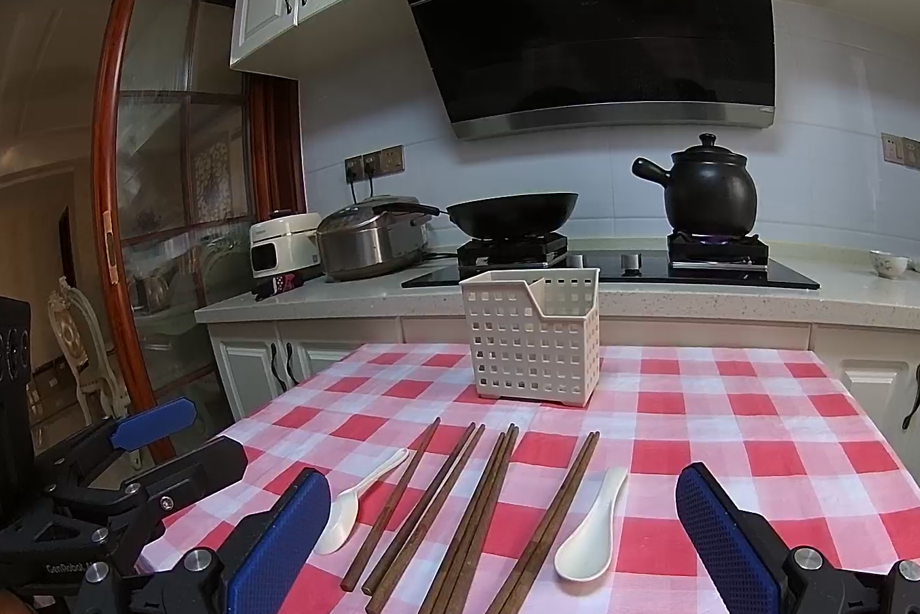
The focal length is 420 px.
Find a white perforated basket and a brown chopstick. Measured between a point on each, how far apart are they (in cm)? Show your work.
White perforated basket: at (533, 324), depth ≈ 45.9 cm
Brown chopstick: at (359, 563), depth ≈ 26.4 cm
Offset in the image plane ≈ 22.9 cm
Depth offset = 45.9 - 26.4 = 19.5 cm
Distance = √(offset in the image plane² + depth offset²) = √(22.9² + 19.5²) = 30.1 cm
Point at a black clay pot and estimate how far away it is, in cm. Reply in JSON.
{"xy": [710, 195], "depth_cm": 70.9}
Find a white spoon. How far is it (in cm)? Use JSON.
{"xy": [582, 560], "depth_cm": 24.6}
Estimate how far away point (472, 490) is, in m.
0.35
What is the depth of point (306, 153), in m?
1.40
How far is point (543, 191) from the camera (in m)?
1.17
